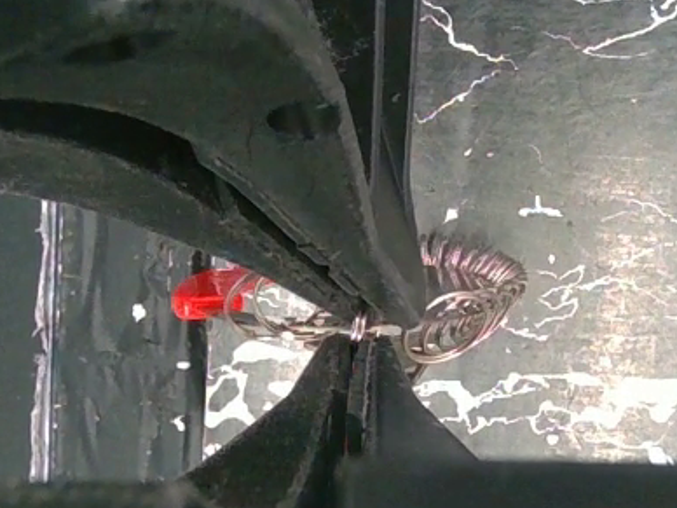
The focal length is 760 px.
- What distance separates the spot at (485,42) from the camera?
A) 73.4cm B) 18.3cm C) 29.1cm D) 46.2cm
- C
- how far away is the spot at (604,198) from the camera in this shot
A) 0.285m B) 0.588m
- A
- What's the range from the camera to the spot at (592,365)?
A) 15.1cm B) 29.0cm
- B
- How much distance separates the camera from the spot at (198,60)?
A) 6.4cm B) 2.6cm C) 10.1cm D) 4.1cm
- A
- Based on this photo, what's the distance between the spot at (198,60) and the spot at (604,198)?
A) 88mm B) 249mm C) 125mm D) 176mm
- B
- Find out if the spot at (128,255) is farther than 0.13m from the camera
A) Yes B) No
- A
